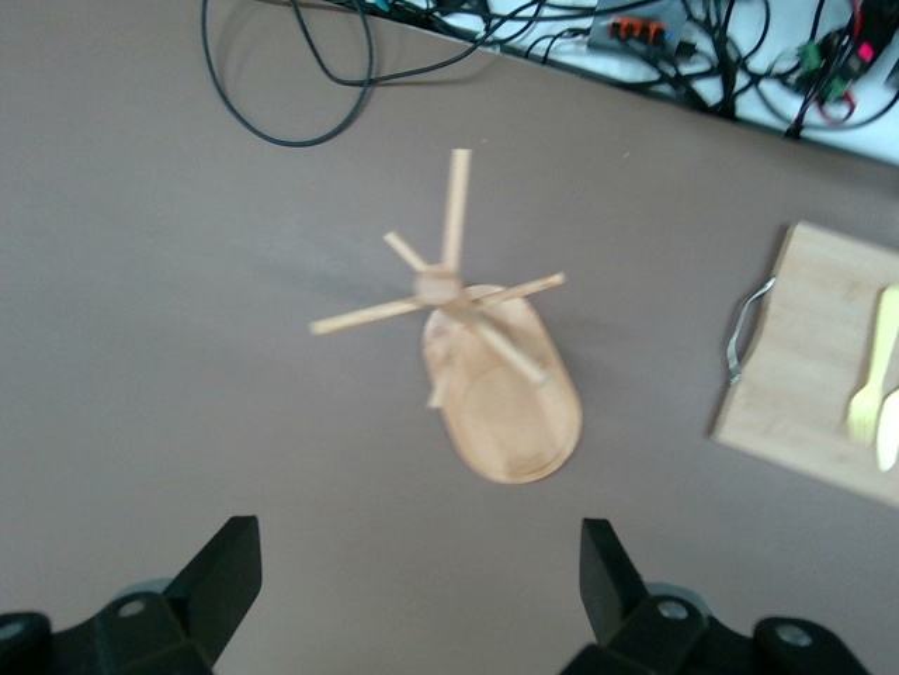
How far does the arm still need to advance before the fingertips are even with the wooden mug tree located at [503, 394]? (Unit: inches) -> The axial distance from the jaws to the wooden mug tree located at [503, 394] is 16.6 in.
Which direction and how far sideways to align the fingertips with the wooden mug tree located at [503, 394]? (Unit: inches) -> To be in line with the wooden mug tree located at [503, 394], the fingertips should slide 2.5 in to the right.
